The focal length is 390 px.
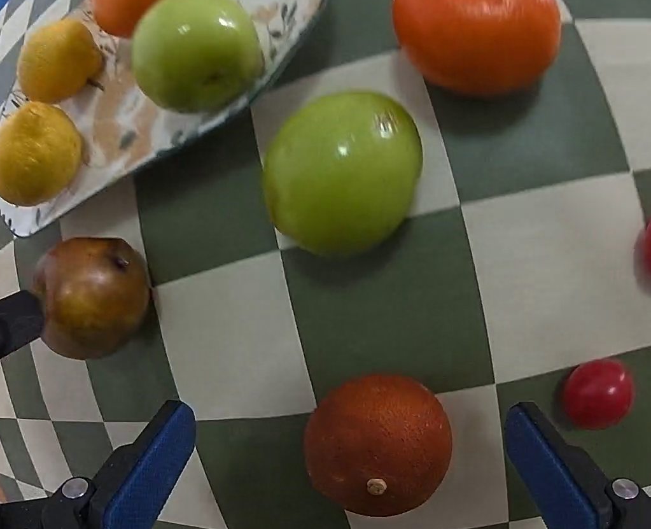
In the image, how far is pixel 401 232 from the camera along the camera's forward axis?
0.506ft

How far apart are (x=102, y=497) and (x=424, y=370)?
12.6cm

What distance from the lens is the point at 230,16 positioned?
0.128 m

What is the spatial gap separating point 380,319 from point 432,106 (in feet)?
0.299

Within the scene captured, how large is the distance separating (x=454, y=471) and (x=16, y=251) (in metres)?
0.336

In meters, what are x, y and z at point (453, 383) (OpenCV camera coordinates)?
(0.052, 0.048, 0.149)

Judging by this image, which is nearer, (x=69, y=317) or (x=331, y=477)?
(x=331, y=477)

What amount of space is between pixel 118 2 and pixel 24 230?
15.0cm

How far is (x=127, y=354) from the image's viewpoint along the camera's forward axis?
0.664 feet

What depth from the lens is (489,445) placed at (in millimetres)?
144

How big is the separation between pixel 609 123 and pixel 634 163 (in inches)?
0.79

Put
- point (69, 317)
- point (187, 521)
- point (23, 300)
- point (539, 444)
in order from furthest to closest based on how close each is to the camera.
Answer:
point (187, 521)
point (69, 317)
point (23, 300)
point (539, 444)

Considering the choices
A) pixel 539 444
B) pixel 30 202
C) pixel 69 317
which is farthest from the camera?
pixel 30 202

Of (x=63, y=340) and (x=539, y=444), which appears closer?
(x=539, y=444)

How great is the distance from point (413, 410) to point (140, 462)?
82 millimetres

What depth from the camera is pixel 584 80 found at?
0.127 metres

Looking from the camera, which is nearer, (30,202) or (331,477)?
(331,477)

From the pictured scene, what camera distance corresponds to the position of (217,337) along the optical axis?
0.596ft

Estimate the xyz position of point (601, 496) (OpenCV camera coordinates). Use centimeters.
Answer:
(5.7, 4.8, 5.6)

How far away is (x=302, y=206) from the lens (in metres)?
0.119

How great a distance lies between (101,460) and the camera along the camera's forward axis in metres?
0.219

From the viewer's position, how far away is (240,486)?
0.182 meters

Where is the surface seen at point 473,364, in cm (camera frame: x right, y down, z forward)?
(5.9, 4.0, 14.6)
